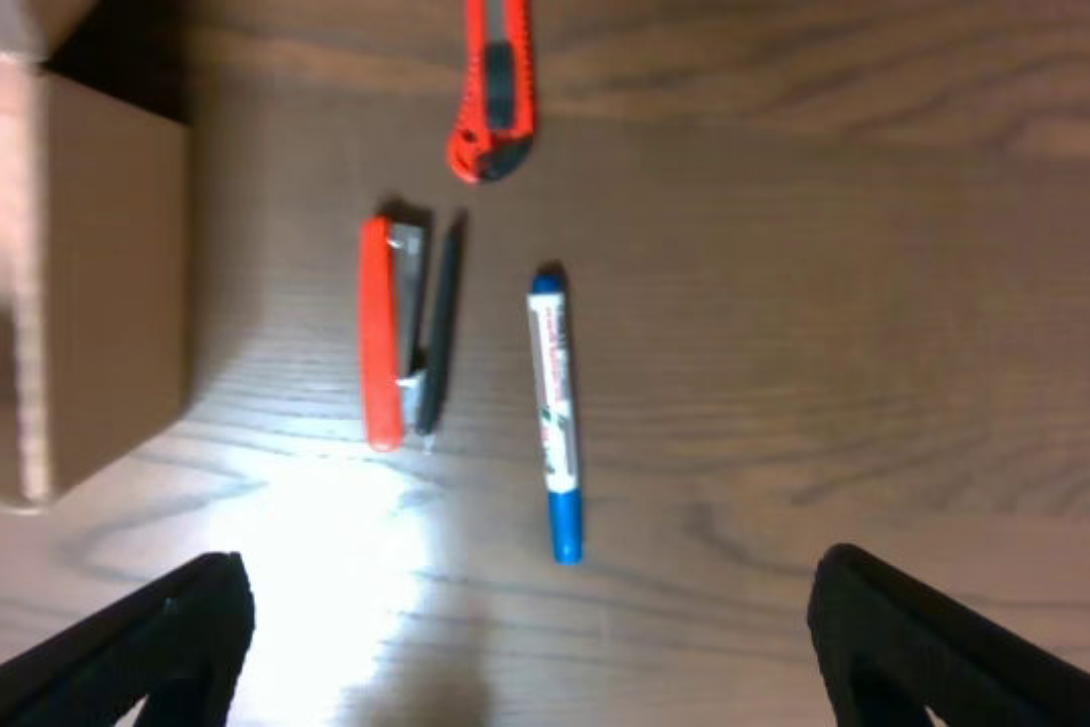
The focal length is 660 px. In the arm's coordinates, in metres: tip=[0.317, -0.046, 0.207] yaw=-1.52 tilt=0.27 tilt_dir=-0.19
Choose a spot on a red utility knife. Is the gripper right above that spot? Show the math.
Red utility knife: at (489, 142)
Going straight down, the gripper lands at: (498, 359)
Offset right in the picture: about -0.004 m
Offset up in the picture: about 0.097 m
Picture right, in the arm's axes = (cos(yaw), sin(yaw)) = (cos(-1.52), sin(-1.52)) = (0.051, -0.999)
Picture up, in the arm's axes = (-sin(yaw), cos(yaw)) = (0.999, 0.051)
Move = offset right * picture right + offset up * picture up = -0.004 * (0.051, -0.999) + 0.097 * (0.999, 0.051) = (0.097, 0.009) m
Target = tip + move = (0.317, -0.046) + (0.097, 0.009) = (0.414, -0.037) m
Distance to move = sqrt(0.097^2 + 0.009^2) = 0.097 m
Lined up (within 0.02 m)? 0.097 >= 0.02, so no
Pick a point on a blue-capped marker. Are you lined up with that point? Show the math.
Blue-capped marker: at (548, 330)
Going straight down, the gripper lands at: (498, 359)
Offset right in the picture: about 0.022 m
Offset up in the picture: about 0.016 m
Picture right, in the arm's axes = (cos(yaw), sin(yaw)) = (cos(-1.52), sin(-1.52)) = (0.051, -0.999)
Picture up, in the arm's axes = (-sin(yaw), cos(yaw)) = (0.999, 0.051)
Move = offset right * picture right + offset up * picture up = 0.022 * (0.051, -0.999) + 0.016 * (0.999, 0.051) = (0.017, -0.021) m
Target = tip + move = (0.317, -0.046) + (0.017, -0.021) = (0.334, -0.067) m
Distance to move = sqrt(0.017^2 + (-0.021)^2) = 0.027 m
Lined up (within 0.02 m)? 0.027 >= 0.02, so no
